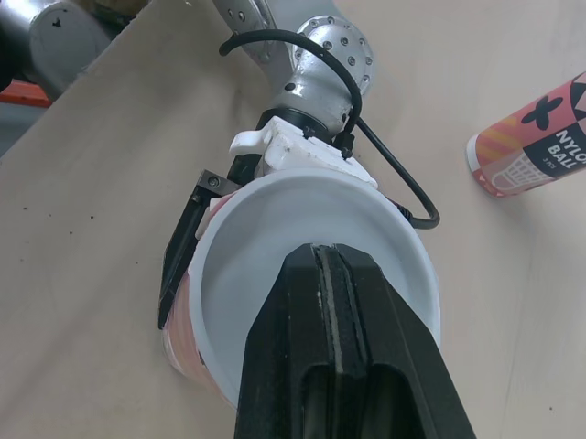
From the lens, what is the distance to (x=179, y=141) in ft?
0.751

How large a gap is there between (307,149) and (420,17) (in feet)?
0.872

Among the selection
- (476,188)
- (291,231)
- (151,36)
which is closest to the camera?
(291,231)

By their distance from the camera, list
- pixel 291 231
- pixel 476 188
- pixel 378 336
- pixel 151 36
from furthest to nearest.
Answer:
pixel 476 188, pixel 151 36, pixel 291 231, pixel 378 336

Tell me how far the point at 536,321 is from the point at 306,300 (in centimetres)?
33.4

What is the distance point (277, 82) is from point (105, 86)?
0.351 feet

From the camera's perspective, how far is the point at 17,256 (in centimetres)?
18.1

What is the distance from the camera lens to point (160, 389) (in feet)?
0.628

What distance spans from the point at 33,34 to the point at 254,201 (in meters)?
0.367

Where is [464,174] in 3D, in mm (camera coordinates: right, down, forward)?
(153, -44, 320)

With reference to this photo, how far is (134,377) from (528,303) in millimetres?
321

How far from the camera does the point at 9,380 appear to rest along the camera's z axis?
168 mm

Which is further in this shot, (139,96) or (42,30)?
(42,30)

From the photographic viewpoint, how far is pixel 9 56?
0.339 m

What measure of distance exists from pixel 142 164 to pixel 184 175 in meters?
0.025

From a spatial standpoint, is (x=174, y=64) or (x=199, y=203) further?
(x=174, y=64)

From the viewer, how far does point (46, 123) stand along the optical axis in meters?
0.201

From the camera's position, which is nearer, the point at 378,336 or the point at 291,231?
the point at 378,336

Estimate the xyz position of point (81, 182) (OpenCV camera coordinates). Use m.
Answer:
(-0.122, -0.023, 0.201)

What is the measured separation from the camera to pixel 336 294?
68 millimetres

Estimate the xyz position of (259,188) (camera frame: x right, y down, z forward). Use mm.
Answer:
(-9, -9, 94)

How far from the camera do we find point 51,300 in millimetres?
182

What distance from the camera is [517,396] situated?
286 mm
